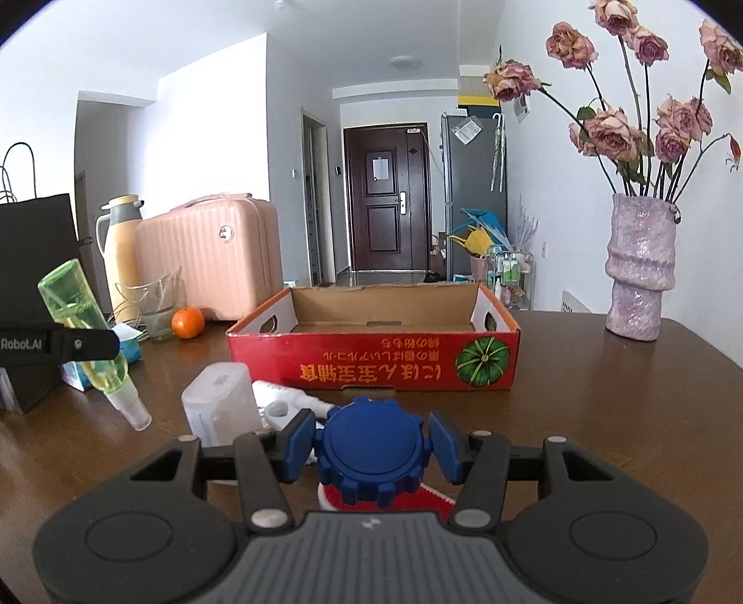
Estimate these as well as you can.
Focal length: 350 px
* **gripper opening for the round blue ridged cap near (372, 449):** 4.1 centimeters
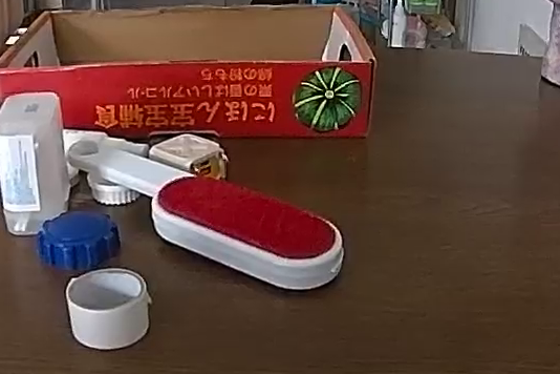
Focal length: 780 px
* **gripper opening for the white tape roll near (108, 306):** 4.5 centimeters
